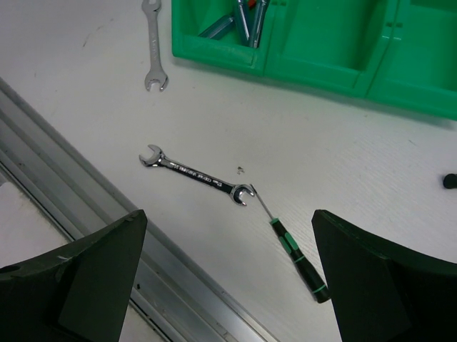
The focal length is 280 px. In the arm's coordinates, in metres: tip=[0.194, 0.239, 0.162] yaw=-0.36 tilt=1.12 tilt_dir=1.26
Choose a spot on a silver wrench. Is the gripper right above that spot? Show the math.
Silver wrench: pixel (235, 190)
Going straight down, the gripper lands at: (244, 235)
Error right in the image ~ -0.010 m
Error up in the image ~ 0.051 m
Image right, in the arm's axes = (cos(yaw), sin(yaw)) = (cos(-0.36), sin(-0.36)) = (0.936, -0.352)
Image up, in the arm's axes = (-sin(yaw), cos(yaw)) = (0.352, 0.936)
Move = error right * image right + error up * image up = -0.010 * (0.936, -0.352) + 0.051 * (0.352, 0.936) = (0.009, 0.051) m
Goal = tip + move = (0.194, 0.239) + (0.009, 0.051) = (0.203, 0.290) m
Length of the move = sqrt(0.009**2 + 0.051**2) = 0.052 m
Lined up (within 0.02 m)? 0.052 >= 0.02, so no
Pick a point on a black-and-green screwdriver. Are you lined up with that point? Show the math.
Black-and-green screwdriver: pixel (318, 288)
Going straight down, the gripper lands at: (244, 235)
Error right in the image ~ 0.074 m
Error up in the image ~ -0.055 m
Image right, in the arm's axes = (cos(yaw), sin(yaw)) = (cos(-0.36), sin(-0.36)) = (0.936, -0.352)
Image up, in the arm's axes = (-sin(yaw), cos(yaw)) = (0.352, 0.936)
Move = error right * image right + error up * image up = 0.074 * (0.936, -0.352) + (-0.055) * (0.352, 0.936) = (0.050, -0.078) m
Goal = tip + move = (0.194, 0.239) + (0.050, -0.078) = (0.244, 0.161) m
Length of the move = sqrt(0.050**2 + (-0.078)**2) = 0.093 m
Lined up (within 0.02 m)? 0.093 >= 0.02, so no
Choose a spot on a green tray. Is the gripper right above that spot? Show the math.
Green tray: pixel (386, 51)
Going straight down, the gripper lands at: (244, 235)
Error right in the image ~ 0.153 m
Error up in the image ~ 0.178 m
Image right, in the arm's axes = (cos(yaw), sin(yaw)) = (cos(-0.36), sin(-0.36)) = (0.936, -0.352)
Image up, in the arm's axes = (-sin(yaw), cos(yaw)) = (0.352, 0.936)
Move = error right * image right + error up * image up = 0.153 * (0.936, -0.352) + 0.178 * (0.352, 0.936) = (0.206, 0.113) m
Goal = tip + move = (0.194, 0.239) + (0.206, 0.113) = (0.400, 0.352) m
Length of the move = sqrt(0.206**2 + 0.113**2) = 0.235 m
Lined up (within 0.02 m)? 0.235 >= 0.02, so no
